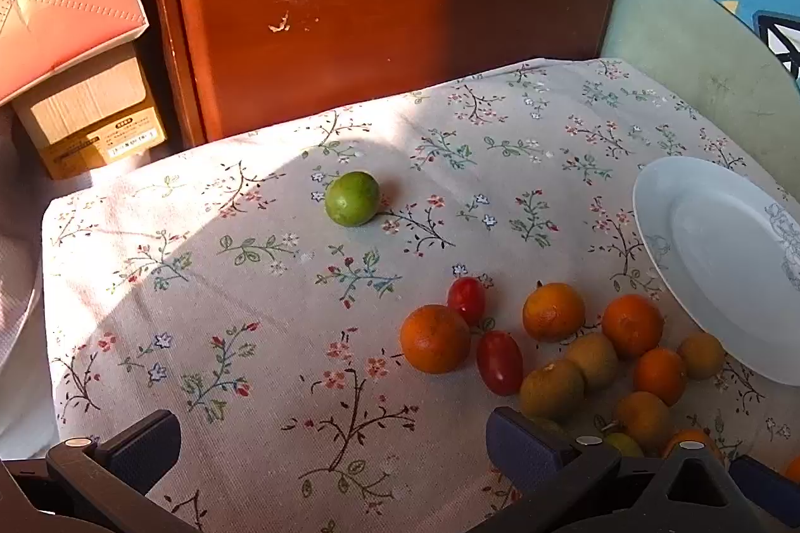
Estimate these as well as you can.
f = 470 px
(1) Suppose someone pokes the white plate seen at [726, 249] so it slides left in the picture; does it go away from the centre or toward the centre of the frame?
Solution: toward the centre
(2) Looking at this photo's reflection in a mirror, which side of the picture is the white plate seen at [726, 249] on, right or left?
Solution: left
